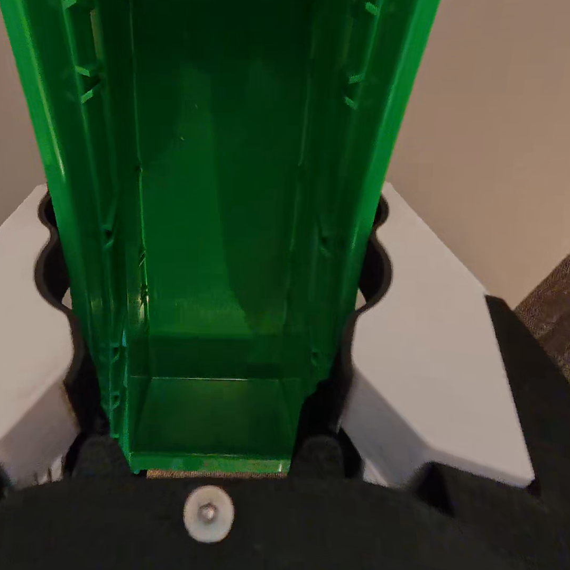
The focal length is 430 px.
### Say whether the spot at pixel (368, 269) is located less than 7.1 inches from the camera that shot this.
yes

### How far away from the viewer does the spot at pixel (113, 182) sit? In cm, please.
13.9 centimeters

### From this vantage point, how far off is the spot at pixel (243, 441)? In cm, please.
22.0 centimeters

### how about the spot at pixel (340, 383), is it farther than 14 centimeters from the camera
no

